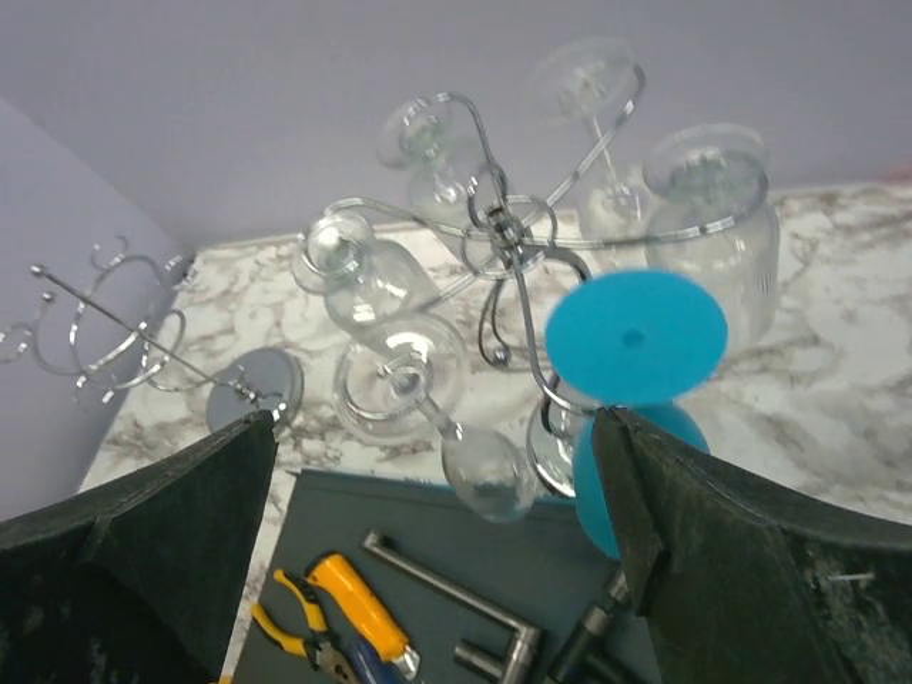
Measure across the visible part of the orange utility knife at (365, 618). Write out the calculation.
Actual size ≈ 3.1 cm
Opposite edges: (355, 628), (381, 603)
Size in the image = sqrt((381 - 355)^2 + (628 - 603)^2) = 36 px
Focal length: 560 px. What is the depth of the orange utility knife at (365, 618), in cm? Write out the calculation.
Depth = focal length * actual size / size in the image = 560 * 3.1 / 36 = 48.2 cm
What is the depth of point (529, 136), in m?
0.653
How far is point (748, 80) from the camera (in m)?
0.537
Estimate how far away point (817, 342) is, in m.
0.538
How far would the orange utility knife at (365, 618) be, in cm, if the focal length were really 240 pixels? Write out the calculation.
Depth = focal length * actual size / size in the image = 240 * 3.1 / 36 = 20.7 cm
